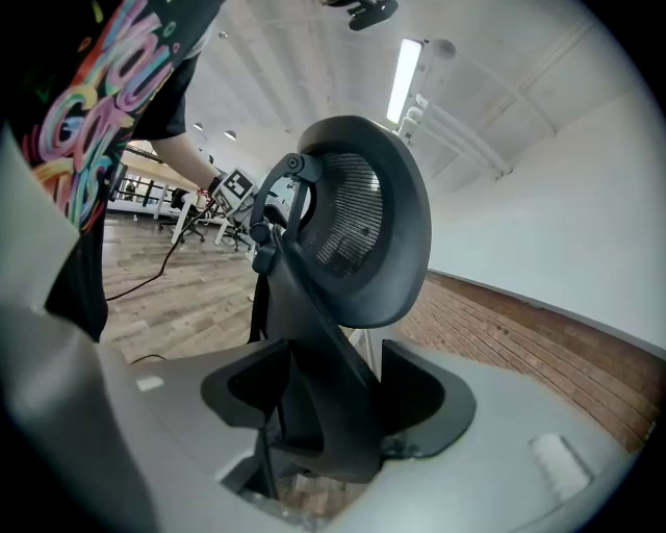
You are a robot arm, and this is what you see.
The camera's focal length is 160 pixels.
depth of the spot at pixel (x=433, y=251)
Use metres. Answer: 2.01 m
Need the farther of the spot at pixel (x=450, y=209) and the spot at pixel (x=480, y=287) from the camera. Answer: the spot at pixel (x=450, y=209)
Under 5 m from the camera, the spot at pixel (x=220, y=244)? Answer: yes
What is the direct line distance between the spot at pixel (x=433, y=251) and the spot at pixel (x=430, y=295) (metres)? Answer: 0.67 m
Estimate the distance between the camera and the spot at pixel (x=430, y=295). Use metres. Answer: 1.73 m
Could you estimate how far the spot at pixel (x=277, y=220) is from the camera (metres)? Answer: 0.41 m
